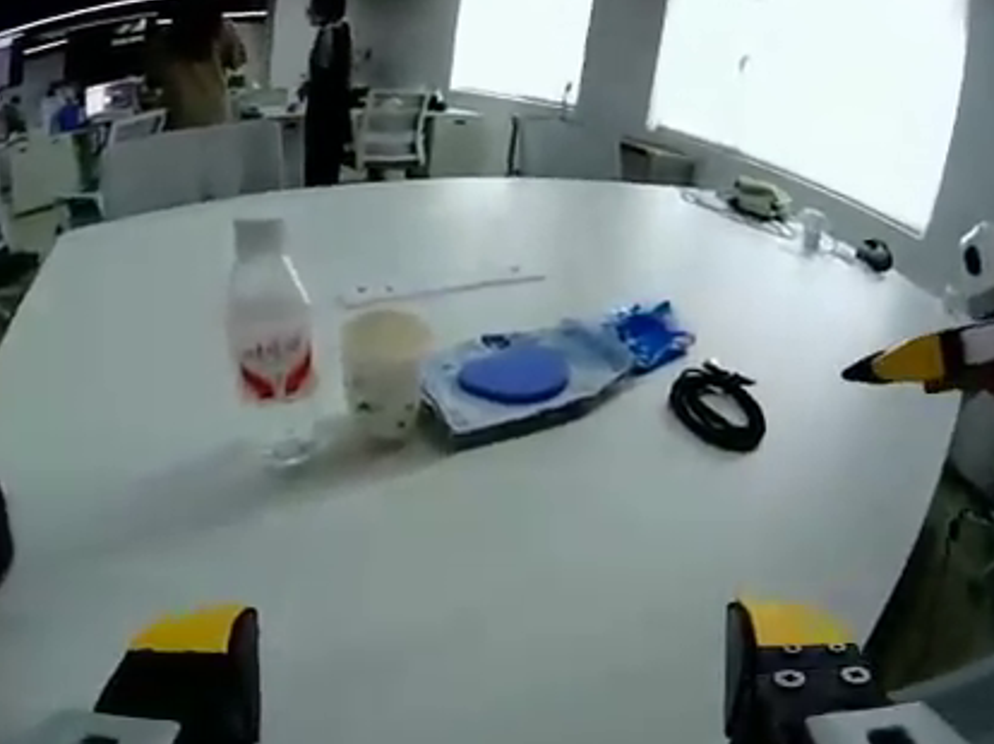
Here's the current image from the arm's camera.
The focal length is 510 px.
- How much is the width of the cream paper cup, in cm? No need to be exact.
- 5 cm.
- How much distance separates the camera from the cream paper cup, in cm? No need to be exact.
- 34 cm.
- From the image, estimate how long the cream paper cup really is. Use cm. No need to be exact.
- 10 cm.
